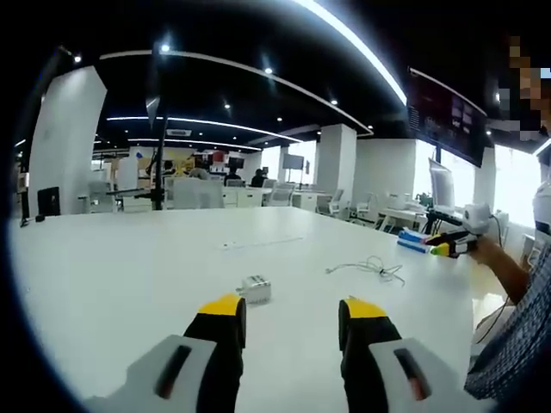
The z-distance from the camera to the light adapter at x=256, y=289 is 10.5 inches.
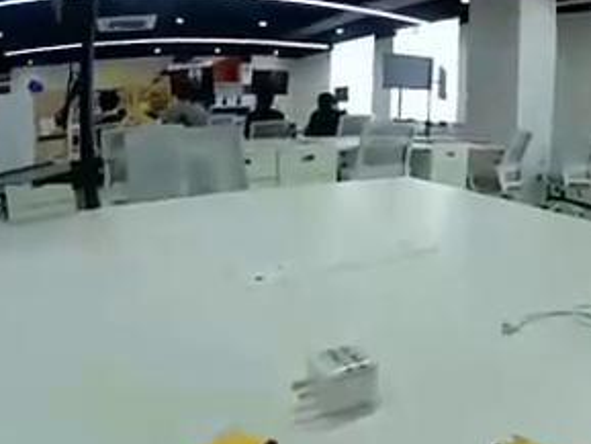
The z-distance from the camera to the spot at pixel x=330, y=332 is 15.4 inches.
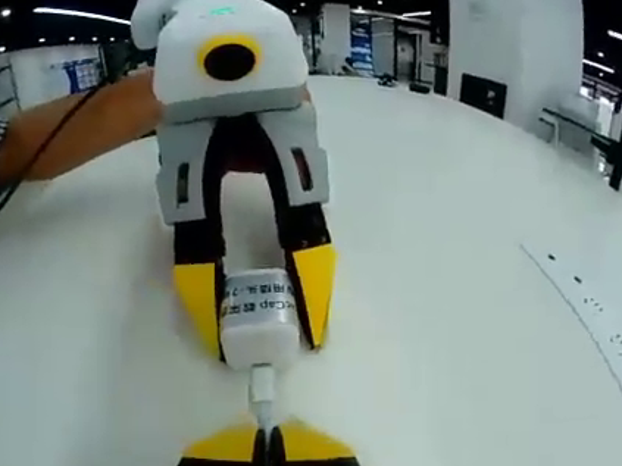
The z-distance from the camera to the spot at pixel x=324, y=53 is 222.8 inches.
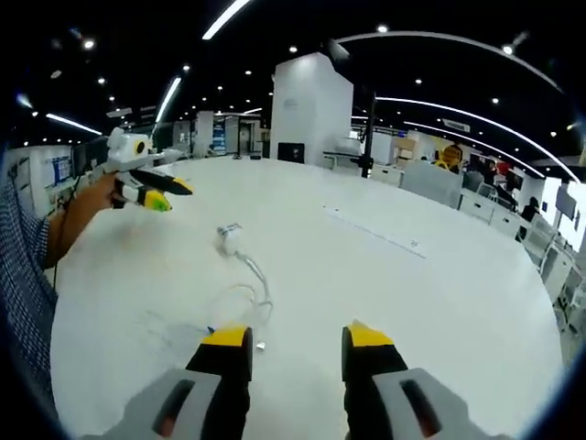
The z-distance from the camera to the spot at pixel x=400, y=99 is 136.1 inches.
